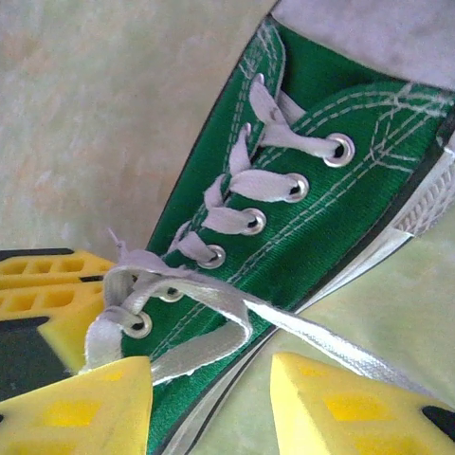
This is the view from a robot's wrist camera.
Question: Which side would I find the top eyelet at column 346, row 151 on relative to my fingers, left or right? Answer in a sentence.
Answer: To center on the top eyelet at column 346, row 151, the arm must translate right.

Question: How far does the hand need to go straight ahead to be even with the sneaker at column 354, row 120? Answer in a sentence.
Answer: Ignoring sideways offset, the sneaker at column 354, row 120 is ahead of the fingertips along the gripper's pointing direction by 3.4 cm.

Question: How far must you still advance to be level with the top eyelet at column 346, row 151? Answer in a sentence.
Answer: Looking down the gripper's axis, the fingertips are behind the top eyelet at column 346, row 151 by 3.3 cm.

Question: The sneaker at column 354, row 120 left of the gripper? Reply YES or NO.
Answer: NO.

